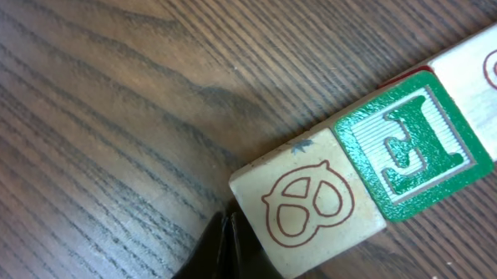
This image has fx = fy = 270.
the block at x=310, y=209 separation from fingertips: 4 cm.
